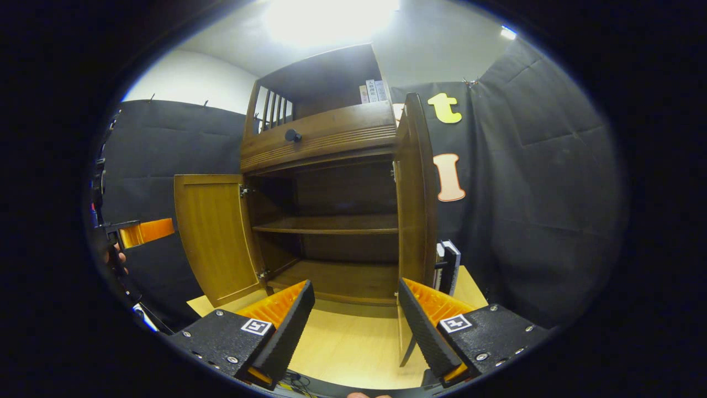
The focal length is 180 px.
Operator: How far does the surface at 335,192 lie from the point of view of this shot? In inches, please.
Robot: approximately 31.7 inches
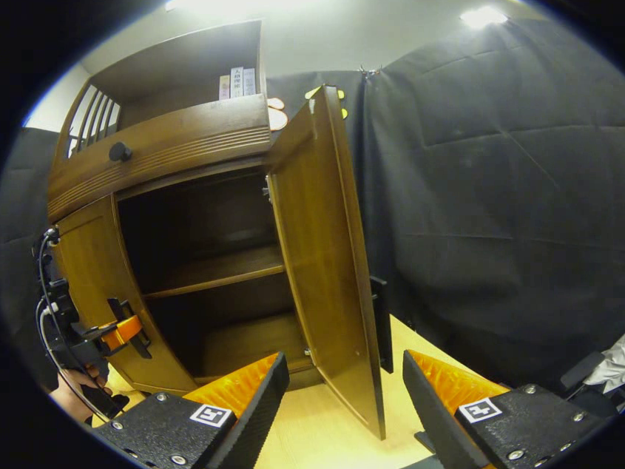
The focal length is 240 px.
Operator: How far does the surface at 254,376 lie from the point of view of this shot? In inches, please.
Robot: approximately 4.3 inches
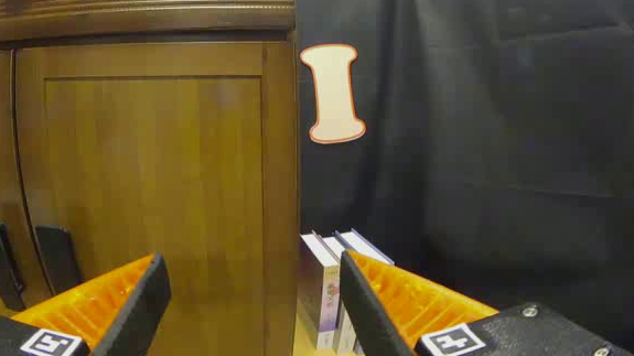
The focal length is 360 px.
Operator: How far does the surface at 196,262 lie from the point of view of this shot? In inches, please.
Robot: approximately 13.7 inches
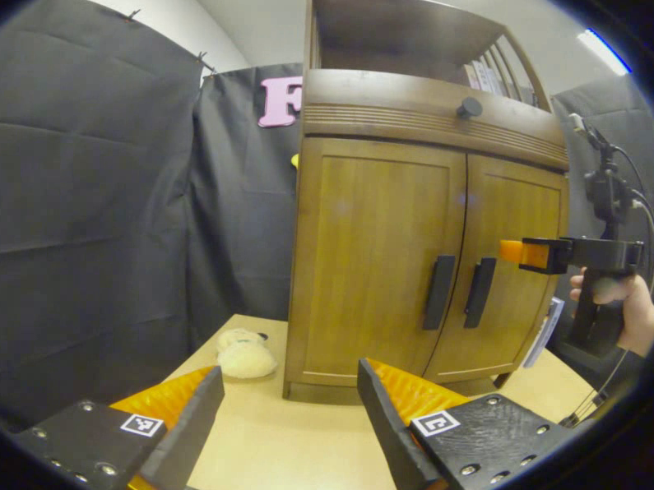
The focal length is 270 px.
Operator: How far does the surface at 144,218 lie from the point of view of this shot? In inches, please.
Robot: approximately 35.5 inches
